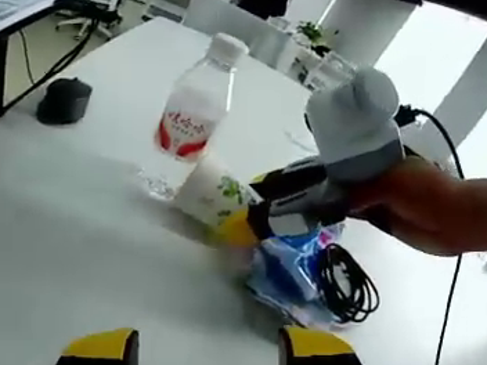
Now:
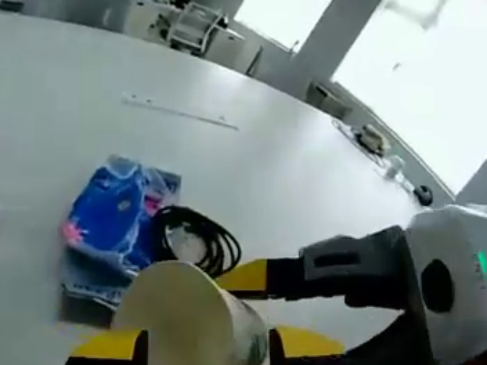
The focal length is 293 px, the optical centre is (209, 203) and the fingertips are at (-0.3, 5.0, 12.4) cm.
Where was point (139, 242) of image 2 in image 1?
[311, 269]
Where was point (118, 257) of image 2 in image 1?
[303, 279]
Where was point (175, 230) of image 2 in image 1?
[336, 267]
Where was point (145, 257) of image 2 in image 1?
[314, 284]
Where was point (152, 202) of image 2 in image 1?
[325, 237]
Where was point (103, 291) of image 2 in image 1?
[284, 303]
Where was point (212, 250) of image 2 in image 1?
[355, 293]
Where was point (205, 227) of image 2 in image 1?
[357, 272]
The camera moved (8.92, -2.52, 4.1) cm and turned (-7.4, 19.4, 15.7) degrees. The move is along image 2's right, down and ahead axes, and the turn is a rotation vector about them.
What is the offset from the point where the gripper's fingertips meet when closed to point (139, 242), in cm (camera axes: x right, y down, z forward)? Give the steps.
In image 1: (311, 269)
Lens distortion: too large to triangulate
Estimated depth ≈ 28.5 cm
Right of the camera ≈ -7.0 cm
Down from the camera ≈ 3.9 cm
Offset = (right, down, depth) - fingertips = (-7.0, 3.9, 28.5) - (-0.3, 5.0, 12.4) = (-6.7, -1.1, 16.1) cm
Between the fingers? no
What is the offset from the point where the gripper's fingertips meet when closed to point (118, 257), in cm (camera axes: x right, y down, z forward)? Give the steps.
In image 1: (303, 279)
Lens distortion: too large to triangulate
Estimated depth ≈ 23.9 cm
Right of the camera ≈ -7.8 cm
Down from the camera ≈ 4.6 cm
Offset = (right, down, depth) - fingertips = (-7.8, 4.6, 23.9) - (-0.3, 5.0, 12.4) = (-7.5, -0.4, 11.5) cm
Between the fingers? no
